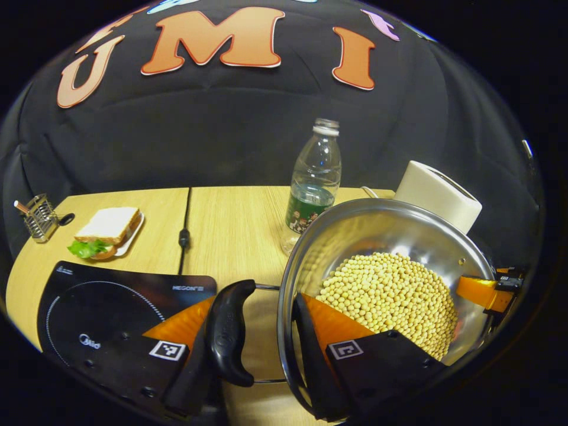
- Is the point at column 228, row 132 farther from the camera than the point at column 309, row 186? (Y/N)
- Y
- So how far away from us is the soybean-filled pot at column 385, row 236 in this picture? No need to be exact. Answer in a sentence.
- The soybean-filled pot at column 385, row 236 sits 22 centimeters from the camera.
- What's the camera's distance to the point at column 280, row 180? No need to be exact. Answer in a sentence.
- The camera sees the point at column 280, row 180 at a depth of 51 centimeters.
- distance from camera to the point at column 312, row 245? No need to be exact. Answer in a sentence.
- As far as I can tell, the point at column 312, row 245 is 16 centimeters from the camera.
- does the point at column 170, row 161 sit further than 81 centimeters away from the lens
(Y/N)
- N
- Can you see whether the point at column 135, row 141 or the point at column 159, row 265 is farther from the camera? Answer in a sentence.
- From the camera's viewpoint, the farther of the point at column 135, row 141 and the point at column 159, row 265 is the point at column 135, row 141.
